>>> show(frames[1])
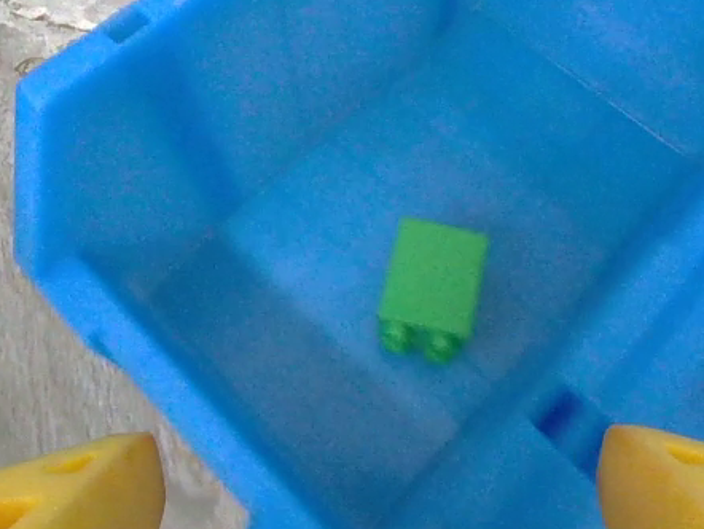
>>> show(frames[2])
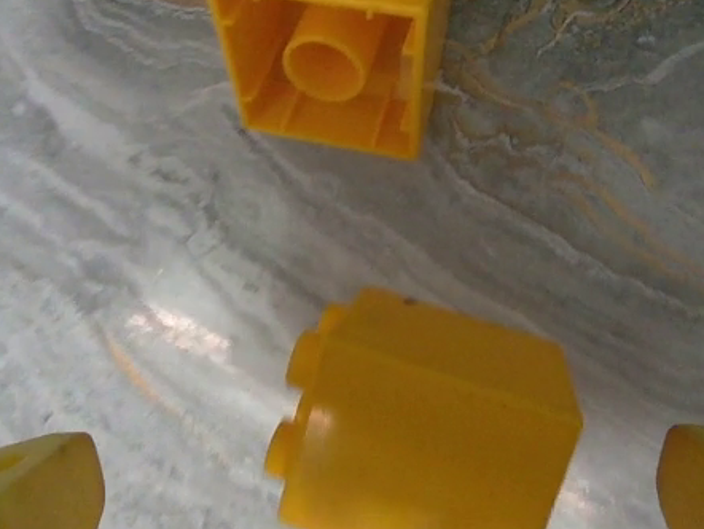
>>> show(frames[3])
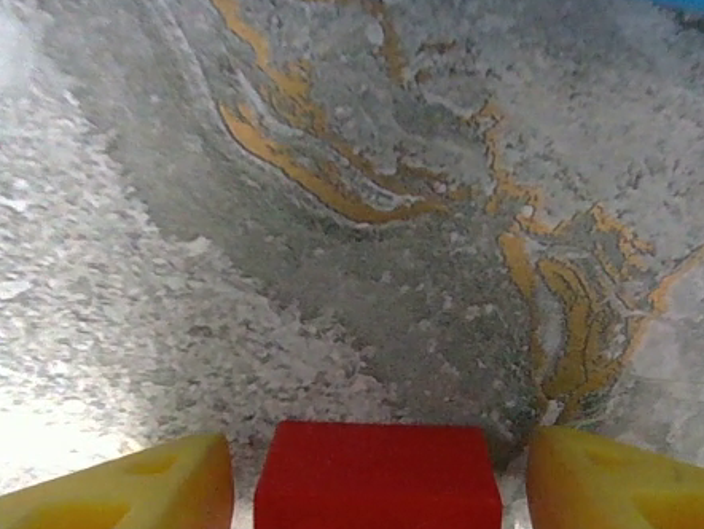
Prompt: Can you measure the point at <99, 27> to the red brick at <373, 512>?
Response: ~7.5 cm

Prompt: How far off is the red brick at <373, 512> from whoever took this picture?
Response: ~7.9 cm

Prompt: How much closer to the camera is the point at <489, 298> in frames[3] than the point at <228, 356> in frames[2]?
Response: 3.8 cm

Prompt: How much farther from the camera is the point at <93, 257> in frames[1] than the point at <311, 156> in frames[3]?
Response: 12.2 cm

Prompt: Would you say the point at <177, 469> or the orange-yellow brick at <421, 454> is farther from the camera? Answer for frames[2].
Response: the point at <177, 469>

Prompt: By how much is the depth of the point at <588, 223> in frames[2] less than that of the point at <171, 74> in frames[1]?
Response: 7.2 cm

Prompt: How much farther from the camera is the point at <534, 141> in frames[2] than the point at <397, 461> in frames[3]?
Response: 2.1 cm

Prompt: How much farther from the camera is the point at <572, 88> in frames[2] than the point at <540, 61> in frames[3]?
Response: 2.1 cm

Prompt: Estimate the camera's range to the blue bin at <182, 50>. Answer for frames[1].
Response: ~17.8 cm

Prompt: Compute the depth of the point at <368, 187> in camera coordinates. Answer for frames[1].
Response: ~26.4 cm

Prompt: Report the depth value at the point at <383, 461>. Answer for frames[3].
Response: ~8.7 cm

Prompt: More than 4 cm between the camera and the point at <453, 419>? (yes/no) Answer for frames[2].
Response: yes

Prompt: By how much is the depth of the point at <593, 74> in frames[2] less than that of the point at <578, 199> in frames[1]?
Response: 15.5 cm

